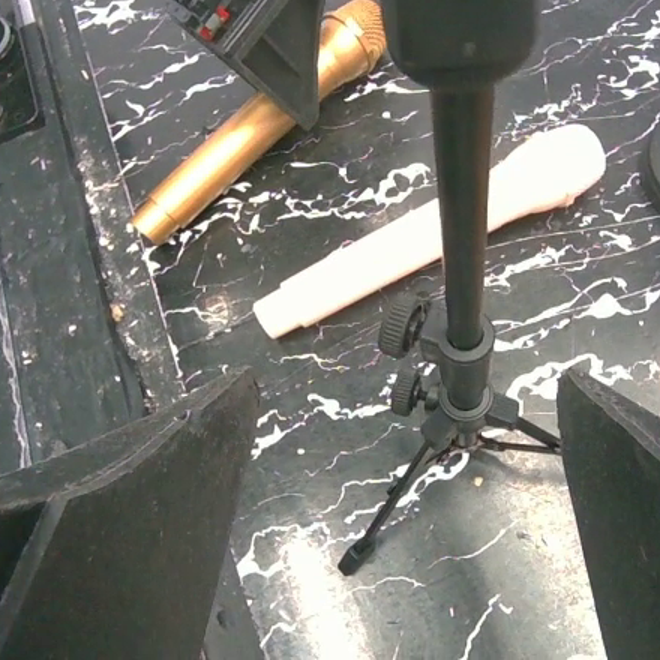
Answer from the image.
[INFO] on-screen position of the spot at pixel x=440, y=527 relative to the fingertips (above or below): below
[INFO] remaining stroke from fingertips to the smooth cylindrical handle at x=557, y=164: 21.3 cm
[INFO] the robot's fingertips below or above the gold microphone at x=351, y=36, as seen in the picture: below
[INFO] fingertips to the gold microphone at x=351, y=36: 34.1 cm
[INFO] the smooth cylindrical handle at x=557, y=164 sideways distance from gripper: right by 9.0 cm
